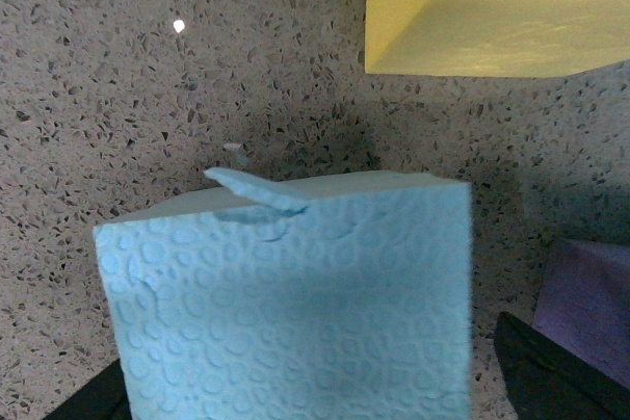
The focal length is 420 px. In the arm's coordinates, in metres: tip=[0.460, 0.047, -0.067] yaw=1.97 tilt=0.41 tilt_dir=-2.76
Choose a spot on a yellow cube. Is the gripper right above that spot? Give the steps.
Yellow cube: pixel (497, 26)
Spot straight below the gripper: (330, 322)
Error right in the image ≈ 0.023 m
Error up in the image ≈ 0.060 m
Image right, in the arm's axes = (cos(yaw), sin(yaw)) = (cos(1.97), sin(1.97)) = (-0.389, 0.921)
Image up, in the arm's axes = (-sin(yaw), cos(yaw)) = (-0.921, -0.389)
Move = error right * image right + error up * image up = 0.023 * (-0.389, 0.921) + 0.060 * (-0.921, -0.389) = (-0.064, -0.002) m
New position = tip + move = (0.460, 0.047) + (-0.064, -0.002) = (0.396, 0.045) m
Distance to move = sqrt((-0.064)^2 + (-0.002)^2) = 0.064 m
Lined up (within 0.02 m)? 0.064 >= 0.02, so no
